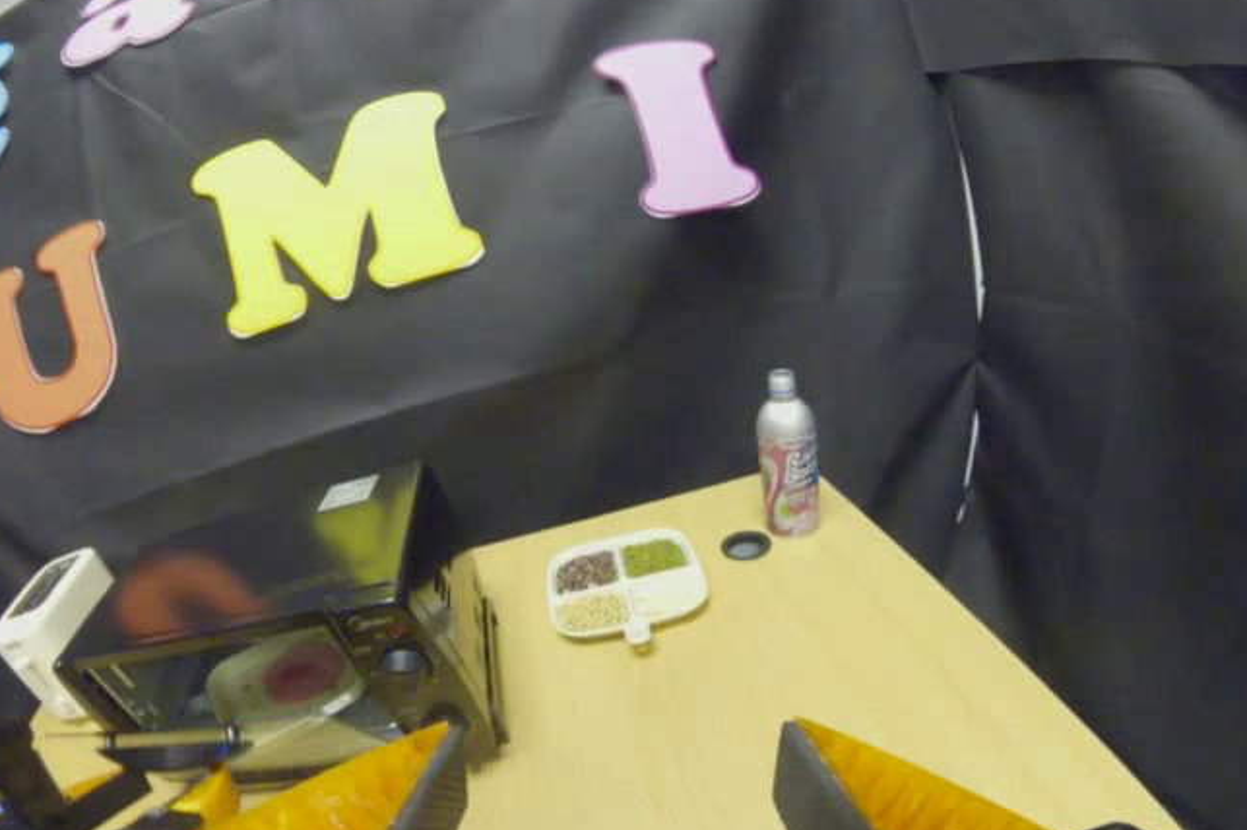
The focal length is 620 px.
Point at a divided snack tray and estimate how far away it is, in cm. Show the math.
Pixel: (607, 602)
Opposite edges: (550, 605), (704, 574)
Size in the image = sqrt((704 - 550)^2 + (605 - 574)^2) = 157 px
True size ≈ 15.8 cm
Distance from the camera = focal length * true size / size in the image = 620 * 15.8 / 157 = 62.4 cm
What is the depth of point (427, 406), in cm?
77.7
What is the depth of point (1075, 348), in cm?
64.1
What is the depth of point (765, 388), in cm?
84.3
